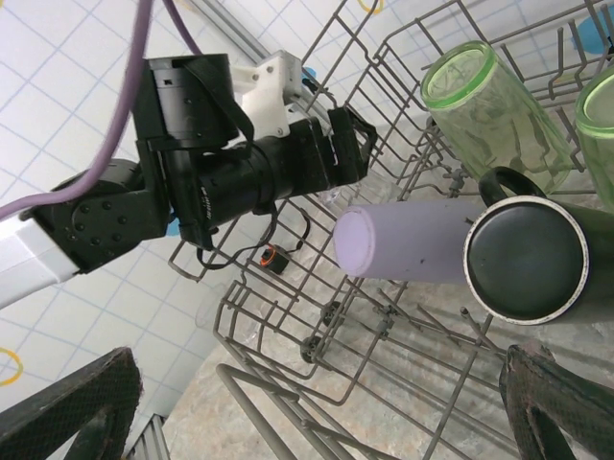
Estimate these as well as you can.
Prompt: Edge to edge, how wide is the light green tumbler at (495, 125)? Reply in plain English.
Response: I'd estimate 73 millimetres.

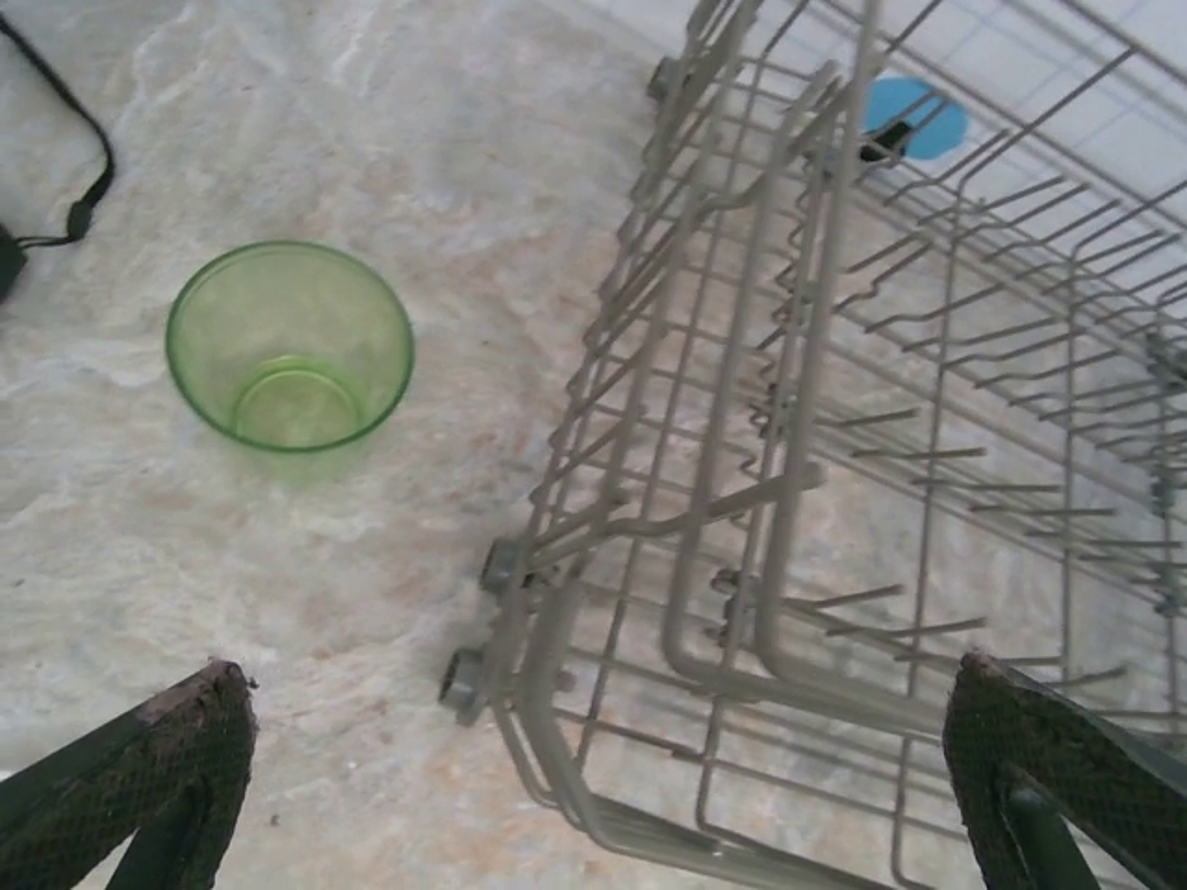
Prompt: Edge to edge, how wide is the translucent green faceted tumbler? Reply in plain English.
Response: I'd estimate 82 millimetres.

